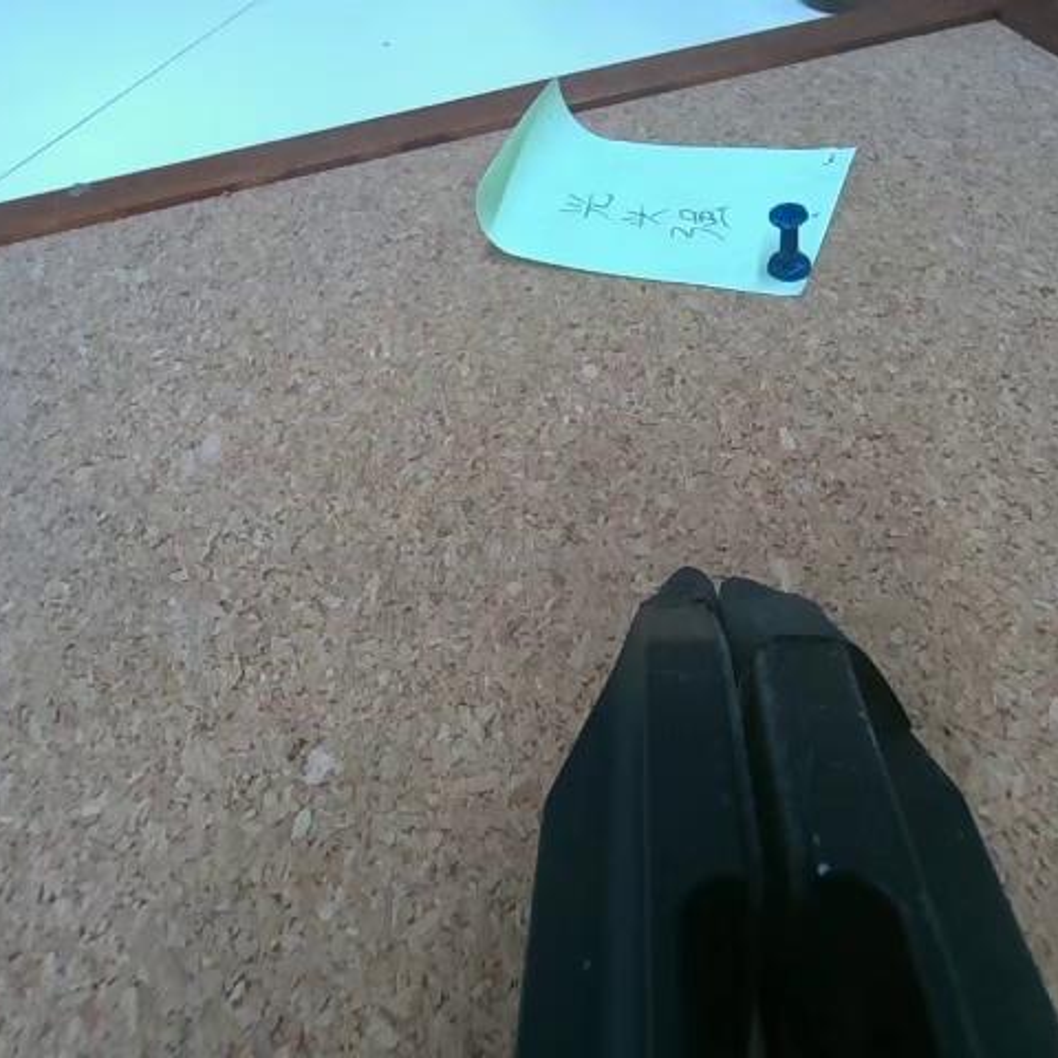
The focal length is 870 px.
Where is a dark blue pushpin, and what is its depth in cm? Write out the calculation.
Location: (787, 245)
Endpoints: (790, 203), (790, 281)
Span in pixels = 281 - 203 = 78 px
Physical span ~ 1.4 cm
Depth = focal length * physical span / span in pixels = 870 * 1.4 / 78 = 15.6 cm
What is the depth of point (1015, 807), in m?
0.09
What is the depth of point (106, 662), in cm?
11.7
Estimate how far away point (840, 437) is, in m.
0.13
